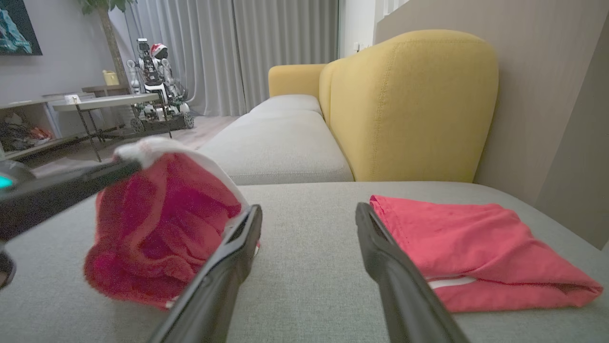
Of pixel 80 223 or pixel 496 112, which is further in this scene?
pixel 496 112

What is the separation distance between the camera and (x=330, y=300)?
239 mm

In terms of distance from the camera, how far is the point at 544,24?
1.430 feet

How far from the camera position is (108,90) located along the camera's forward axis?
2530 millimetres

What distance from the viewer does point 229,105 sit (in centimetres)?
384.6

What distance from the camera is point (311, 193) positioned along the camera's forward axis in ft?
1.481

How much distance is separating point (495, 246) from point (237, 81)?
4062mm

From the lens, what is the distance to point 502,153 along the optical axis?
555mm

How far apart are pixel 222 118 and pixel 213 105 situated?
0.395m

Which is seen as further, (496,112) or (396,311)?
(496,112)

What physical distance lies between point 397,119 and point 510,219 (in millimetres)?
335

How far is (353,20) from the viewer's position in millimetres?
2293

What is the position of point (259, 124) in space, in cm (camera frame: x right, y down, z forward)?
(-21.3, -31.3, 109.9)

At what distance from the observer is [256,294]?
24.7cm

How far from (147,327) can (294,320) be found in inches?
5.50

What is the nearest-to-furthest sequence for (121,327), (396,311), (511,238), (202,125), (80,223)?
(396,311), (121,327), (511,238), (80,223), (202,125)

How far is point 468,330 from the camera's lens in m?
0.208

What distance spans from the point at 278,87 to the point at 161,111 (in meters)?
1.452

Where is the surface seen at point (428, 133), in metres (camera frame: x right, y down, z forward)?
(0.302, -0.141, 0.569)

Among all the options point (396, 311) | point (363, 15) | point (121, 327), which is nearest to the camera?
point (396, 311)

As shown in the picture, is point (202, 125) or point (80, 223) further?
point (202, 125)

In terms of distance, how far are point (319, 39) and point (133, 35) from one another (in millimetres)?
2783

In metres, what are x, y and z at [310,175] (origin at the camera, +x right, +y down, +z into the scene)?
(0.016, -0.046, 0.678)
